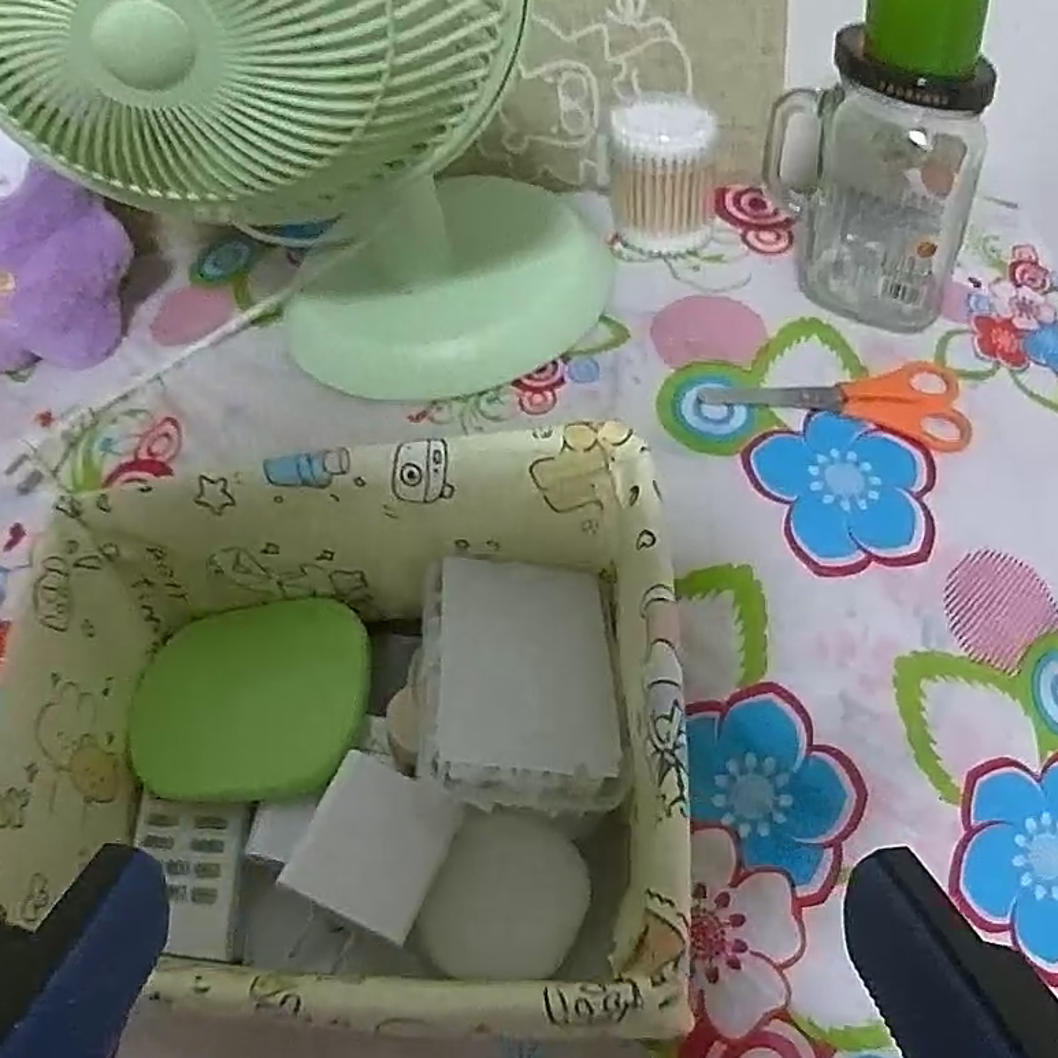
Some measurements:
> To move the fabric box at (355, 524) onto the spot where the white block at (377, 839) is, which way and how far in camera left/right, up/down and forward/back?
[A] 0 in right; 4 in down; 1 in back [B] 0 in right; 4 in up; 1 in back
A
> Is the white block at (377, 839) less than 0.8 in in width?
[A] Yes [B] No
B
> In the wrist camera image, which vertical direction is the white ball at (507, 901) from the fabric box at (355, 524)? Pick down or up.
[A] down [B] up
A
